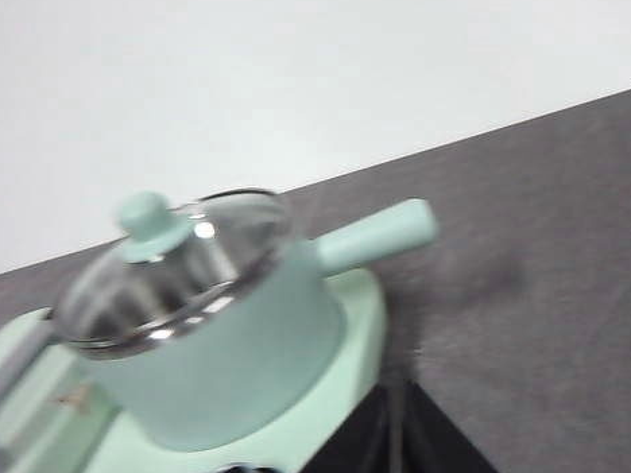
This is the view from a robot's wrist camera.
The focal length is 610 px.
Q1. How much distance separates the camera from the lid? Report lengths in centimetres.
A1. 36.3

